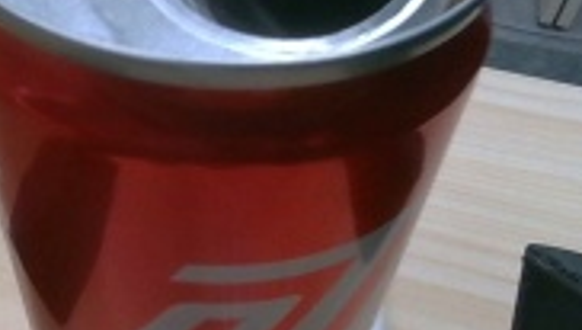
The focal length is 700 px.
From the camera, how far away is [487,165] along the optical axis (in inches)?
10.54

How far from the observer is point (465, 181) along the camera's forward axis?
260mm

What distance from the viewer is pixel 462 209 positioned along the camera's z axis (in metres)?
0.25

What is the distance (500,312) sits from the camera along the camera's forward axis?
221 mm

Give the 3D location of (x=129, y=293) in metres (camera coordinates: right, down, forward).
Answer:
(-0.018, 0.014, 0.075)

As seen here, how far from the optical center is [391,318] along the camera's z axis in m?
0.21

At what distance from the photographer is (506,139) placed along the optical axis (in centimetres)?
27.9

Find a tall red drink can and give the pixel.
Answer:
[209, 248]

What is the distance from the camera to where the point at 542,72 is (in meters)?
1.41

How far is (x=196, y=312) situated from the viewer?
3.00 inches
